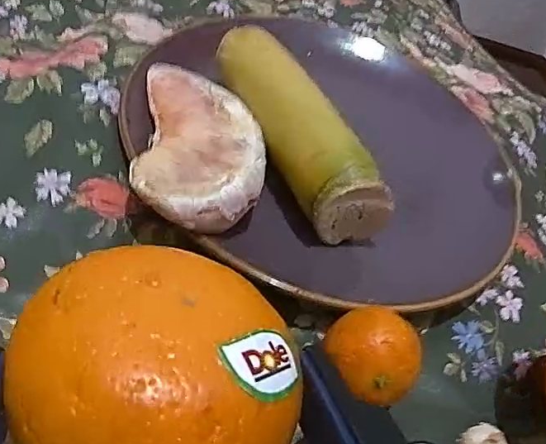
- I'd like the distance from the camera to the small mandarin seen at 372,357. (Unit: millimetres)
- The depth of the small mandarin seen at 372,357 is 147 mm.
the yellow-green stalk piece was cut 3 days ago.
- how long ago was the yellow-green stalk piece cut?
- 3 days ago
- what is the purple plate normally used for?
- serving or holding food
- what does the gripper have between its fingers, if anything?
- the big orange fruit with the sticker on it looks to be between its fingers.
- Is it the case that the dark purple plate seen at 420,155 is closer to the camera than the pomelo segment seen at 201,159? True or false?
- false
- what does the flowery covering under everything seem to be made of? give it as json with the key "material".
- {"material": "fabric"}
